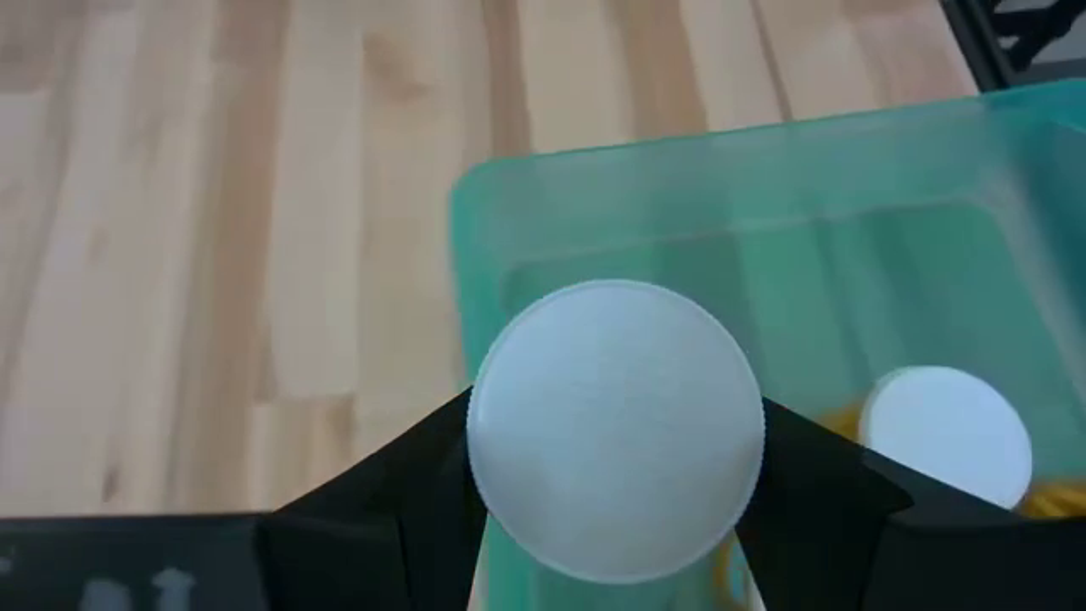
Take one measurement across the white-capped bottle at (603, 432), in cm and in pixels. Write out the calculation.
Real span: about 4.5 cm
Edge pixels: (467, 432), (764, 432)
Apparent span = 764 - 467 = 297 px
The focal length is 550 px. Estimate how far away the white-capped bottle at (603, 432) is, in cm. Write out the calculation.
Depth = focal length * real span / apparent span = 550 * 4.5 / 297 = 8.3 cm
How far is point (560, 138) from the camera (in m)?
0.278
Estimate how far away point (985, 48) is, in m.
0.286
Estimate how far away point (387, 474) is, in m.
0.068
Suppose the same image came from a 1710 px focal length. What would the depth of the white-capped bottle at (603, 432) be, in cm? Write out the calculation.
Depth = focal length * real span / apparent span = 1710 * 4.5 / 297 = 25.9 cm
